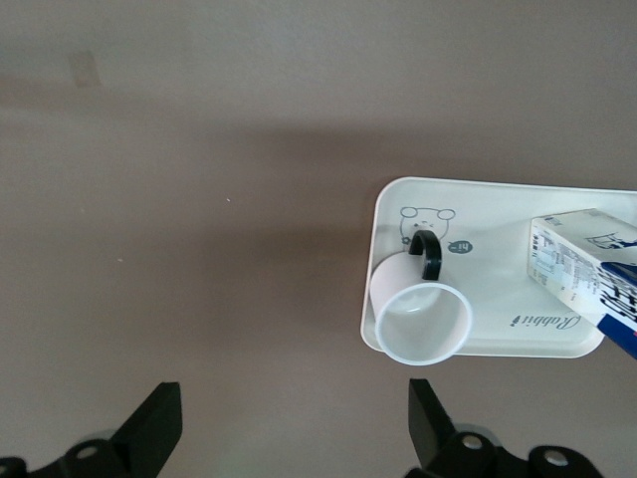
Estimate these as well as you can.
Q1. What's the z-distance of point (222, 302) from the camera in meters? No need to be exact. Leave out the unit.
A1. 0.45

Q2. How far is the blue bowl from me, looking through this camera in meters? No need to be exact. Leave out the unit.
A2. Not in the image.

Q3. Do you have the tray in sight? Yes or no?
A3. Yes.

